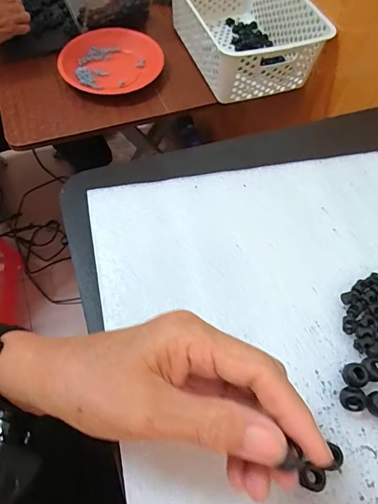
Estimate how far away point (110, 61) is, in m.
0.760
